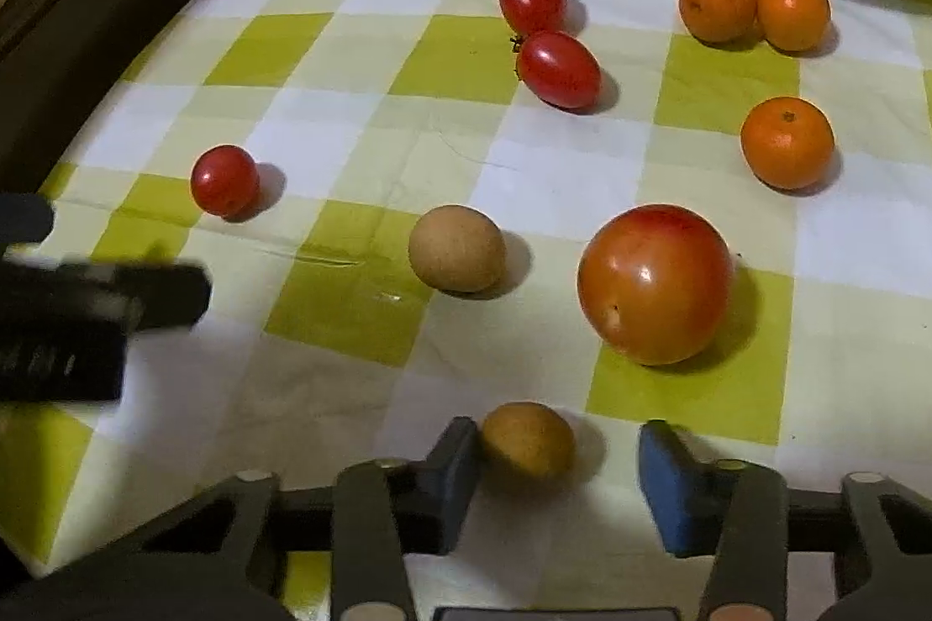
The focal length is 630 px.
### Once the picture is rotated 180 degrees, which would have the larger top-origin y pixel value, the orange at (786, 135) or the large red-orange tomato at (655, 276)?
the orange

### Suppose the image is cut in two down the middle and only the right piece is saved. Is the large red-orange tomato at (655, 276) in the saved piece?
yes

